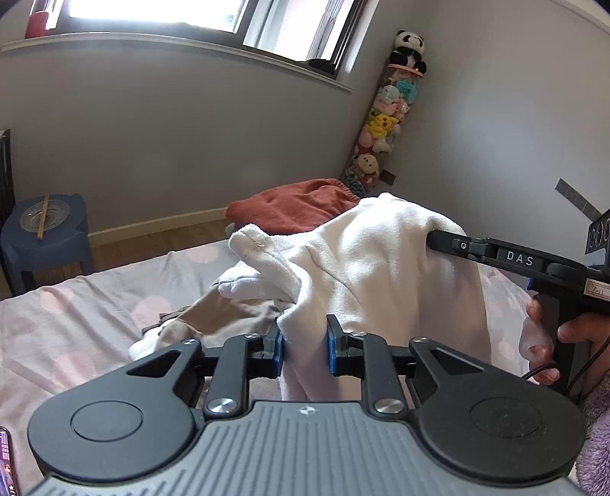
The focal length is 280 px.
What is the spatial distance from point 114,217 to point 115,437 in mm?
1421

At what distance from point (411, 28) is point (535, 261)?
7.547 feet

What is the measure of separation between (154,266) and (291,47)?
1.565 metres

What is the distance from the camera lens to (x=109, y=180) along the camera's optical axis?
101.1cm

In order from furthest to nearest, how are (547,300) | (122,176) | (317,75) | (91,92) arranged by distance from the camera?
(317,75) > (122,176) > (91,92) > (547,300)

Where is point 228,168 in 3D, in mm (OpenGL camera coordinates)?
(-422, 467, -1453)

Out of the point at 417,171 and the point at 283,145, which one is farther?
the point at 417,171

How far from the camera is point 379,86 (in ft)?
5.810

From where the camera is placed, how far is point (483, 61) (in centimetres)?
133.8

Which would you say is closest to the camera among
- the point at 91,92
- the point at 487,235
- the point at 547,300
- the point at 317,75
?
the point at 547,300

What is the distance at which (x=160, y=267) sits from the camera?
509 millimetres

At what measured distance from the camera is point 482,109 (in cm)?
147.9

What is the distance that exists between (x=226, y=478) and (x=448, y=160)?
2.113 m

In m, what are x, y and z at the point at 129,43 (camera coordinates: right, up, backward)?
(-0.675, 0.802, -0.691)

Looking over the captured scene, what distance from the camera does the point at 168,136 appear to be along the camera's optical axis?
1.098 meters

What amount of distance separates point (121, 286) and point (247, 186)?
1.275 metres

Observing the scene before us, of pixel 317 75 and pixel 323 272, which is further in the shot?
pixel 317 75

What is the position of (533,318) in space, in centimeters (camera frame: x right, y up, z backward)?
(19.6, -5.5, -18.2)

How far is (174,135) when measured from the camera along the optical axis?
1.117 metres

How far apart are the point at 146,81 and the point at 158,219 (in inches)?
28.13

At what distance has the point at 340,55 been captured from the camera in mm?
1523

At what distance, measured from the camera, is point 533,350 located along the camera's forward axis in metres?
0.174

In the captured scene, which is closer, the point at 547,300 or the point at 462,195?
the point at 547,300
